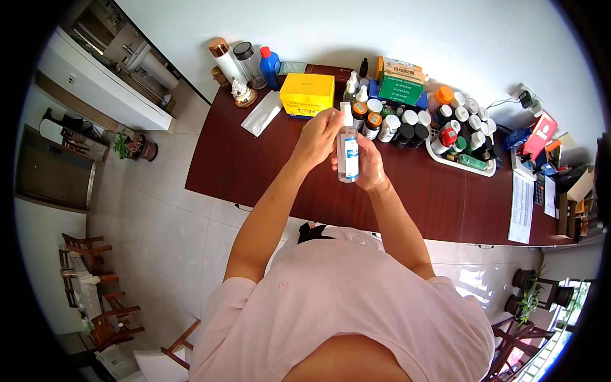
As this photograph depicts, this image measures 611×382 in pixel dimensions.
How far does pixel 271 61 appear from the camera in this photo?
0.545 m

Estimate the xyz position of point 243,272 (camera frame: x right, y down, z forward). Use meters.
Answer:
(-0.109, 0.142, 0.275)

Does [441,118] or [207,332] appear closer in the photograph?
[207,332]

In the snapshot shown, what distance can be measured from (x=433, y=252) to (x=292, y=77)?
4.860ft

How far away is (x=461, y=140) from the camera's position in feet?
1.502

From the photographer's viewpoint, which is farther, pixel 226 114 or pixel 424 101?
pixel 226 114

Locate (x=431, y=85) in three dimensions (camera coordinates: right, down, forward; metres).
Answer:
(0.391, -0.319, 0.495)

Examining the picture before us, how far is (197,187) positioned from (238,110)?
0.316 meters

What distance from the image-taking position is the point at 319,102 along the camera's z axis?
0.507m

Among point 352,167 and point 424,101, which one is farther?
point 424,101

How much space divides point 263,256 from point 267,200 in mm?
100

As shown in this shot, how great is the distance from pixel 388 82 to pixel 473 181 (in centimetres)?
47.2

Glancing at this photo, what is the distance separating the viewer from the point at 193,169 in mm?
623

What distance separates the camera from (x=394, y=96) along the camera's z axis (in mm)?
470

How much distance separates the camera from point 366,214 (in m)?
0.549

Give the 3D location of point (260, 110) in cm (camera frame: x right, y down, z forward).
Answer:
(-18.2, -25.5, 64.2)

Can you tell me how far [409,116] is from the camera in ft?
1.632

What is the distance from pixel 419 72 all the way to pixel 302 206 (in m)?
0.514

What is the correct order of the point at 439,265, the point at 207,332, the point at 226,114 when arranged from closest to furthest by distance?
the point at 207,332, the point at 226,114, the point at 439,265

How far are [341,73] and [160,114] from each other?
1.795 meters

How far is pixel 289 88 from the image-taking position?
501 mm

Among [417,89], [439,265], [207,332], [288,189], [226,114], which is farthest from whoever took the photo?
[439,265]

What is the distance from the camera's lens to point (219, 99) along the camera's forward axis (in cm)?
68.0
